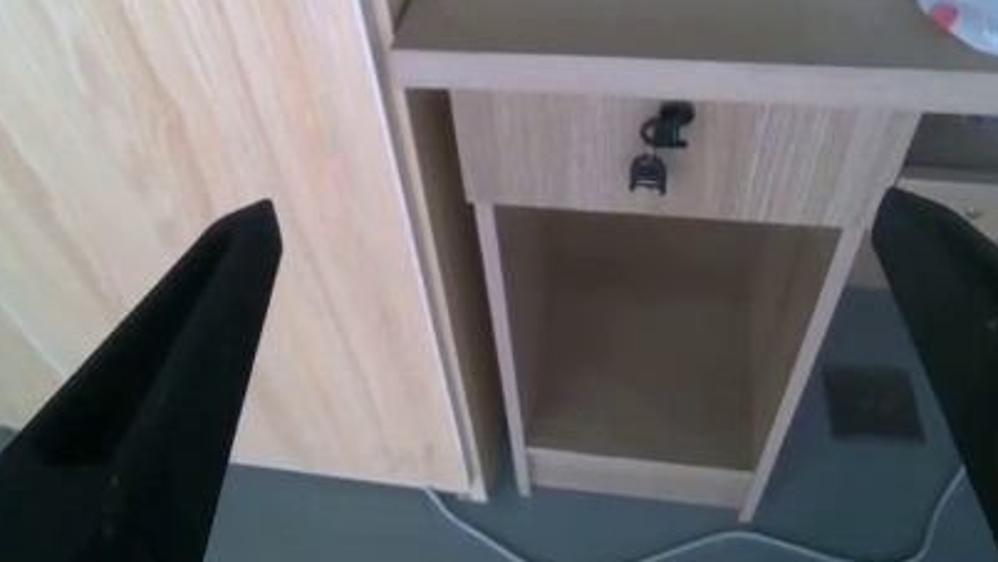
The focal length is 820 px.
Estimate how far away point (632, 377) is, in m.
0.966
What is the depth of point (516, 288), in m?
0.751
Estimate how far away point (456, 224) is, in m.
0.667
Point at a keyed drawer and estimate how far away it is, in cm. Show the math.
Position in the image: (776, 164)
Endpoints: (459, 148), (896, 170)
Size in the image = √((896 - 459)² + (170 - 148)²) = 438 px
Actual size ≈ 28.1 cm
Depth = focal length × actual size / size in the image = 820 × 28.1 / 438 = 52.6 cm
